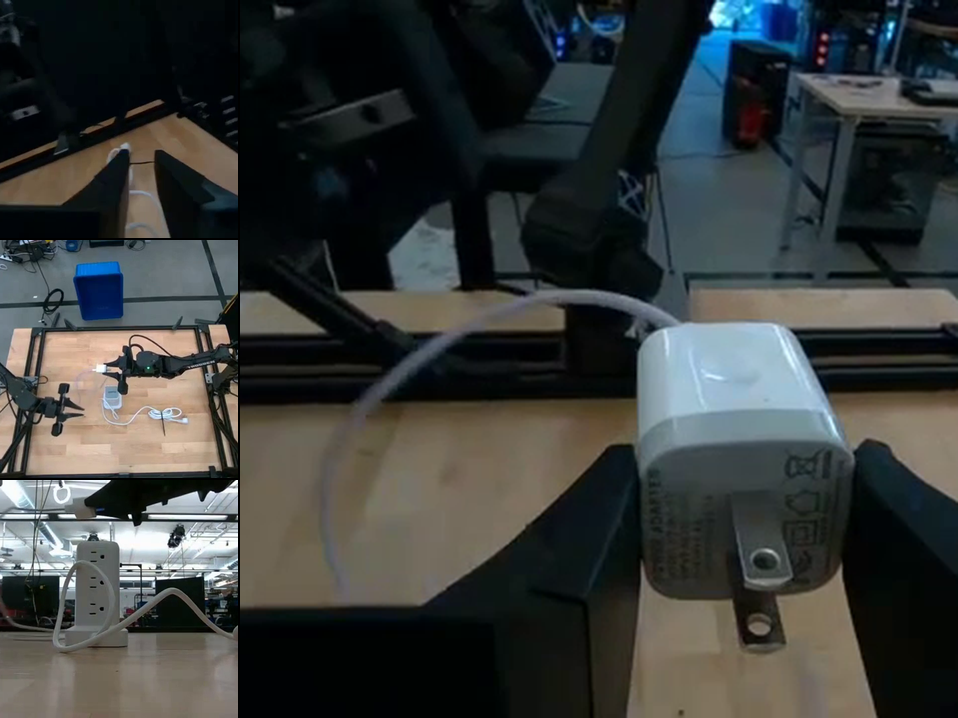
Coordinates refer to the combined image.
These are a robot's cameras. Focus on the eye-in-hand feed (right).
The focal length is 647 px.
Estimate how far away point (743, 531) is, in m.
0.091
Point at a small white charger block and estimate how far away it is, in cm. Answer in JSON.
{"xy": [739, 449], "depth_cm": 9.0}
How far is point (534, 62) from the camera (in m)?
0.333
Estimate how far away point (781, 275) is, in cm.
270.9
